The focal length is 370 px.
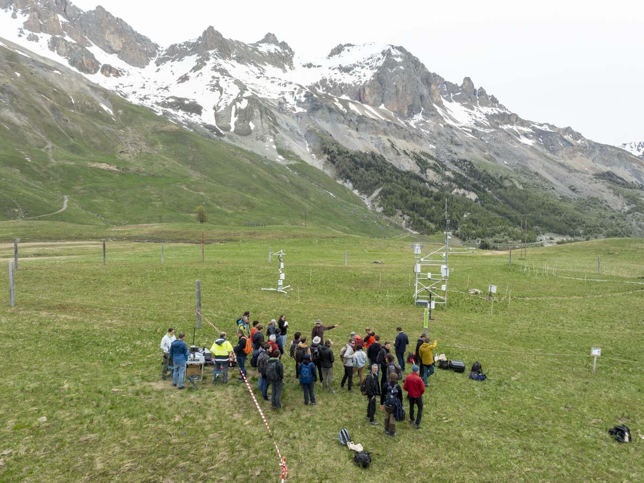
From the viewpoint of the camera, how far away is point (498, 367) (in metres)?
21.9

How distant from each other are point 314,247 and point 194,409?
2370 inches

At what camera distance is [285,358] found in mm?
21826

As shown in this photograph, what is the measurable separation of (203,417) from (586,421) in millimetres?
16277

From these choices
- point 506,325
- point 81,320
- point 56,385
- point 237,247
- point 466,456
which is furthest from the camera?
point 237,247

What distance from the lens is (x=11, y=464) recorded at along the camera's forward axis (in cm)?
1137

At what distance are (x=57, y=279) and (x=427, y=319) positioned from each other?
1402 inches

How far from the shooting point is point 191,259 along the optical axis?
5601 cm

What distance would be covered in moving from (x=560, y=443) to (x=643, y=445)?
10.9 feet

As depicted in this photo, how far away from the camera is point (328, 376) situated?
58.8 feet

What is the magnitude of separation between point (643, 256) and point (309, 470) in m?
88.9

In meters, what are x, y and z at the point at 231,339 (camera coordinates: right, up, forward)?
(-5.82, -6.32, 23.92)

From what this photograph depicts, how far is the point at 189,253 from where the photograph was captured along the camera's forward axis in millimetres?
61670

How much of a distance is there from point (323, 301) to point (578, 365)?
21.0 metres

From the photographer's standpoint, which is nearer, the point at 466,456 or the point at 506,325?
the point at 466,456

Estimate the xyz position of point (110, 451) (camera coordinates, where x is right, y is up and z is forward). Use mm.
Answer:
(-7047, -7018, 12383)

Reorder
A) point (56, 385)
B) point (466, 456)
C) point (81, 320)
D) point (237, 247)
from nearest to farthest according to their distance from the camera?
point (466, 456)
point (56, 385)
point (81, 320)
point (237, 247)

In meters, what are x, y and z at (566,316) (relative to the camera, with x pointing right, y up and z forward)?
(22.77, -6.98, 34.54)

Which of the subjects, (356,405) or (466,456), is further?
(356,405)

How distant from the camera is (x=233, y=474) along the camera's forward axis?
38.7 feet

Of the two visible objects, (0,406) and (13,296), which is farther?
(13,296)

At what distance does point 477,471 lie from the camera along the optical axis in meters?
12.6

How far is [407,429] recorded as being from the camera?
49.3 feet
